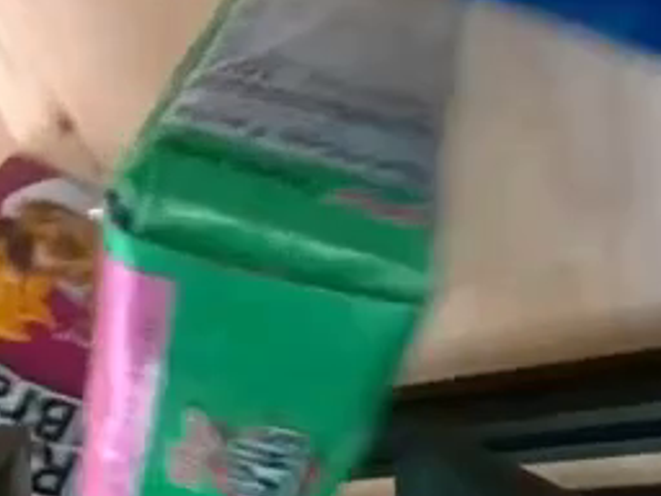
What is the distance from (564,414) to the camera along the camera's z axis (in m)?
0.253

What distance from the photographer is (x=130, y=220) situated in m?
0.100

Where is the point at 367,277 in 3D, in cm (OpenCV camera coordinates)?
(0.4, 0.4, 10.1)

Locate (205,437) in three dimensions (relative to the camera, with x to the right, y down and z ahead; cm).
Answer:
(-1.8, 2.7, 11.6)

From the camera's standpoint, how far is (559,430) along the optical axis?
0.840 feet

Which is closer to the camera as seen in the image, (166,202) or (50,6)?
(166,202)

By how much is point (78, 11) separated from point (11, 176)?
53 millimetres

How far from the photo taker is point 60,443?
18.6 centimetres

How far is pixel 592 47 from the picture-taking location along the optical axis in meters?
0.207

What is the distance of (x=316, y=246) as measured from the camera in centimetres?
10.0

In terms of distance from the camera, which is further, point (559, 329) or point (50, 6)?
point (559, 329)

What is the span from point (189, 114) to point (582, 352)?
7.06 inches

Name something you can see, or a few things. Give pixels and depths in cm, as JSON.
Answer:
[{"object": "green box", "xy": [272, 339], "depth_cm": 10.6}]

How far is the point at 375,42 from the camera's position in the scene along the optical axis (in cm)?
13.8

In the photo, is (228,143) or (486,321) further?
(486,321)

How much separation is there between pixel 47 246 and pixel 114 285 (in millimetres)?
125

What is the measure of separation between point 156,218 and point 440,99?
5.3cm

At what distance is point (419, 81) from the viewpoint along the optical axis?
134mm
